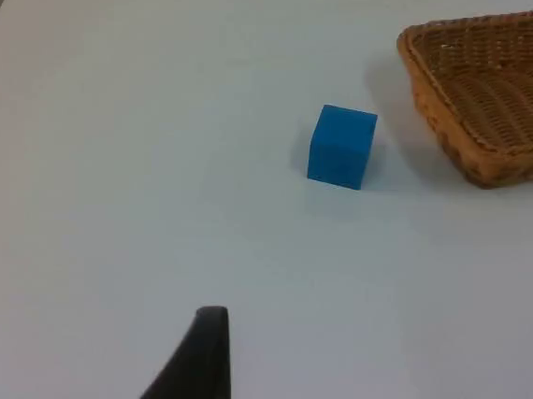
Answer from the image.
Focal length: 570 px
### To reach the blue block located at <342, 136>, does the basket located at <469, 66> need to go left or right, judging by the image?
Left.

### As seen in the frame, should the basket located at <469, 66> be carried up or down to reach the blue block located at <342, 136>?
Down.

### Is the blue block located at <342, 136> more than 6.3 cm in width?
No.

